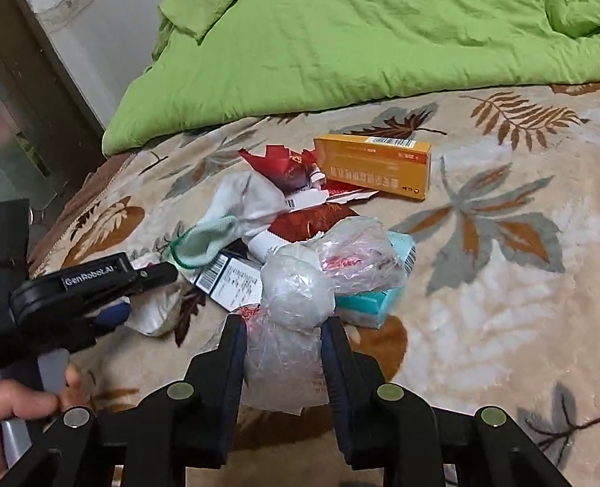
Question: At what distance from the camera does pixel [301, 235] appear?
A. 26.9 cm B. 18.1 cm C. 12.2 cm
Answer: A.

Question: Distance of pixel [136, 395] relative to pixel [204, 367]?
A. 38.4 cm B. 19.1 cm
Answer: B.

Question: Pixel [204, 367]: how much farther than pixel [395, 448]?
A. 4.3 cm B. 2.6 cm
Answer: B.

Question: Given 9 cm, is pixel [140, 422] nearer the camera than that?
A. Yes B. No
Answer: A.

